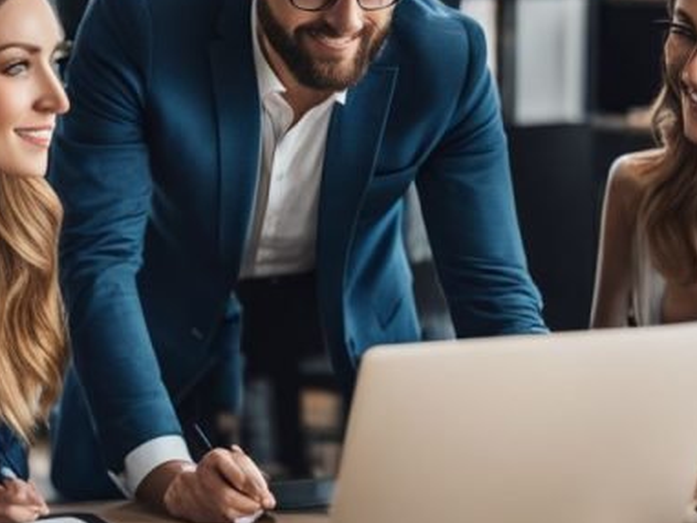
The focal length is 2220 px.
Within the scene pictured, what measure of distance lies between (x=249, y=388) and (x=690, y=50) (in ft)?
8.17

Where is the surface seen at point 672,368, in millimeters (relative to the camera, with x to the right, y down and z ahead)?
(277, 92, 1922)

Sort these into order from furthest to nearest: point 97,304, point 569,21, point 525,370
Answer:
1. point 569,21
2. point 97,304
3. point 525,370

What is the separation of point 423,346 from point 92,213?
1112 mm

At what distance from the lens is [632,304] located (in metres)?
3.02

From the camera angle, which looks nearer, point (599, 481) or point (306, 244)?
point (599, 481)

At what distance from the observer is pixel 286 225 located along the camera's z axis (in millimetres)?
3078

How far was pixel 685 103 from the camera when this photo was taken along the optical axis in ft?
9.36

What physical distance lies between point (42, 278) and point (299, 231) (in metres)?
0.55

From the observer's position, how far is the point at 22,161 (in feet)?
8.28

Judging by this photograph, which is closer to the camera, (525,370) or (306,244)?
(525,370)

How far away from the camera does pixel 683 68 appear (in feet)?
9.45

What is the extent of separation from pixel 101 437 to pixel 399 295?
740 millimetres

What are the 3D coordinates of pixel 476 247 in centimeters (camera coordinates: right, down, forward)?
(17, -2, 296)

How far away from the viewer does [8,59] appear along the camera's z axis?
2577 millimetres

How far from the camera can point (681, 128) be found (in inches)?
116

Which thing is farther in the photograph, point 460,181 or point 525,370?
point 460,181

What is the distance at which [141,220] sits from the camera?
2.84 metres

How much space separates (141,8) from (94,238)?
335 mm

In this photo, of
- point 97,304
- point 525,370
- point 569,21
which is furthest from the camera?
point 569,21

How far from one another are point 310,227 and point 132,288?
40 centimetres

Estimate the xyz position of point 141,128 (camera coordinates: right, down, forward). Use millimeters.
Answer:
(-275, -176, 2935)

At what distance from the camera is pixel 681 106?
9.48 ft
